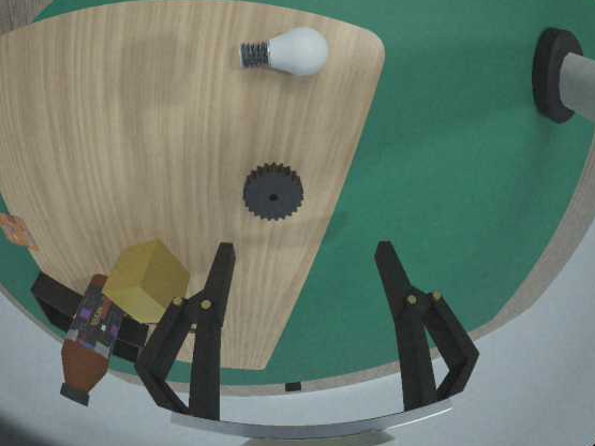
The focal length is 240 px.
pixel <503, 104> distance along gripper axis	47 mm
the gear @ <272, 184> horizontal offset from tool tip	Left: 20 mm
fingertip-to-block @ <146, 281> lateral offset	Left: 113 mm
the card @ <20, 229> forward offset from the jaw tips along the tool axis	11 mm
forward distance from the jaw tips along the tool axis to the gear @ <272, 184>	23 mm
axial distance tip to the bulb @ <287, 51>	12 mm
